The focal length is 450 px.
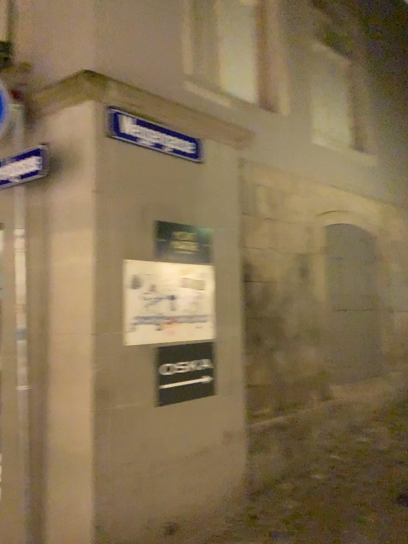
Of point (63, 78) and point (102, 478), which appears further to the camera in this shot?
point (63, 78)

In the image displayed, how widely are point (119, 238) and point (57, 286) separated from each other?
572 millimetres

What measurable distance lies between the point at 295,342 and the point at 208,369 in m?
1.20

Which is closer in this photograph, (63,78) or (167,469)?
(167,469)

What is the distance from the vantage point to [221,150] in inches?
144

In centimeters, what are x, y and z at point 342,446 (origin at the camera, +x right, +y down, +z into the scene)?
(133, 172, 434)

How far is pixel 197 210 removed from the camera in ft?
11.3

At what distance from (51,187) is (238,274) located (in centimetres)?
157

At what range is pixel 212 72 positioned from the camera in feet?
13.4

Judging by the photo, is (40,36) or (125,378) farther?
(40,36)

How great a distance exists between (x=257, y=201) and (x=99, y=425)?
7.46ft

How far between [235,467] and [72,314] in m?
1.72

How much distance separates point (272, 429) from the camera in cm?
390

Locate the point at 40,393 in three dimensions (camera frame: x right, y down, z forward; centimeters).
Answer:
(-111, 87, 311)

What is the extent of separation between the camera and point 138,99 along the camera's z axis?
3.11m

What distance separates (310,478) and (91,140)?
3.18m

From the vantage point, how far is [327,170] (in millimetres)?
4855

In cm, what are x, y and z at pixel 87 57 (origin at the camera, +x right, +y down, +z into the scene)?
(-85, -153, 334)

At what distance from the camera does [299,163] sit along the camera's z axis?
4.55 meters

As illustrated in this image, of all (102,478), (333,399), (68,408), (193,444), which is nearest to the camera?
(102,478)

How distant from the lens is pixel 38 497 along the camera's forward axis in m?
3.20

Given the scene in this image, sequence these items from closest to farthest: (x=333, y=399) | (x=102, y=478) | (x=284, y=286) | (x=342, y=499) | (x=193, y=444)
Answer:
1. (x=102, y=478)
2. (x=193, y=444)
3. (x=342, y=499)
4. (x=284, y=286)
5. (x=333, y=399)

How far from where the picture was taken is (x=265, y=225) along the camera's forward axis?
409 cm
